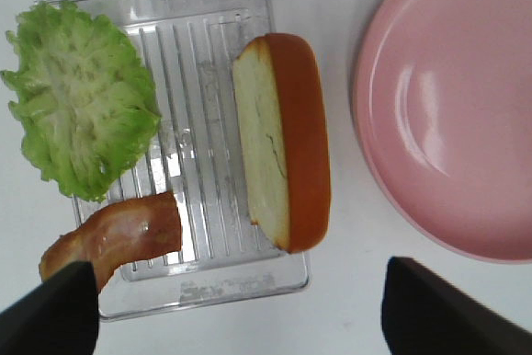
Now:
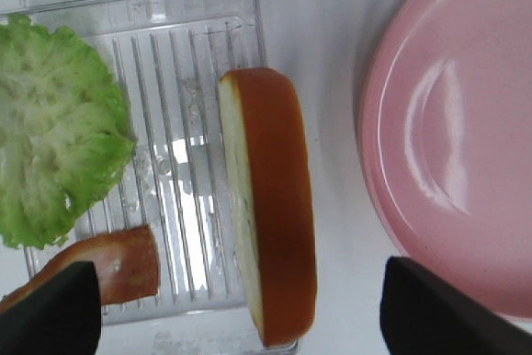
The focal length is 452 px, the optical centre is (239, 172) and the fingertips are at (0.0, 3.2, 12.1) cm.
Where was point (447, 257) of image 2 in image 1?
[432, 213]
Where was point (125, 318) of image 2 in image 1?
[152, 273]
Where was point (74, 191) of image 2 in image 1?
[109, 159]
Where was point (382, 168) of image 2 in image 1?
[375, 136]
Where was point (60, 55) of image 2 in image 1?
[98, 39]
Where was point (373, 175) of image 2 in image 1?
[367, 141]
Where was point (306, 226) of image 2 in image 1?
[324, 156]
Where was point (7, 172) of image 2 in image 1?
[59, 134]
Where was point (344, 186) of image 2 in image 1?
[341, 158]
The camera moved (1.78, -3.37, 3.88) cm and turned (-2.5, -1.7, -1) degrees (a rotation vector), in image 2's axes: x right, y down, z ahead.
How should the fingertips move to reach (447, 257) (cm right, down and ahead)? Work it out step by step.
In image 1: (432, 213)
Lens distortion: small
With the camera's turn undone = (432, 213) rotated by (2.5, 1.7, 1) degrees = (447, 197)
Shift in y = 197 - 257 = -60 px
Pixels from centre = 197 - 172 = 25 px
Depth = (focal length * move down - pixels from centre * move ahead) / shift = (452 * (-3.37) - 25 * 3.88) / (-60) = (-1523.24 - 97) / (-60) = -1620.24 / (-60) = 27.0 cm
Right of the camera = (x - centre x) * depth / focal length = (447 - 239) * 27.0 / 452 = 12.4 cm
Down from the camera = (y - centre y) * depth / focal length = (257 - 172) * 27.0 / 452 = 5.1 cm
Offset = (right, down, depth) - fingertips = (12.4, 5.1, 27.0) - (0.0, 3.2, 12.1) = (12.4, 1.9, 14.9) cm
Would closing now pinch that exact spot? no
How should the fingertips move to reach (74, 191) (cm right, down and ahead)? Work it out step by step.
In image 1: (109, 159)
Lens distortion: small
With the camera's turn undone = (109, 159) rotated by (2.5, 1.7, 1) degrees = (124, 137)
Shift in y = 137 - 191 = -54 px
Pixels from centre = 137 - 172 = -35 px
Depth = (focal length * move down - pixels from centre * move ahead) / shift = (452 * (-3.37) - (-35) * 3.88) / (-54) = (-1523.24 - (-135.8)) / (-54) = -1387.44 / (-54) = 25.7 cm
Right of the camera = (x - centre x) * depth / focal length = (74 - 239) * 25.7 / 452 = -9.4 cm
Down from the camera = (y - centre y) * depth / focal length = (191 - 172) * 25.7 / 452 = 1.1 cm
Offset = (right, down, depth) - fingertips = (-9.4, 1.1, 25.7) - (0.0, 3.2, 12.1) = (-9.4, -2.1, 13.6) cm
Would closing now pinch that exact spot? no
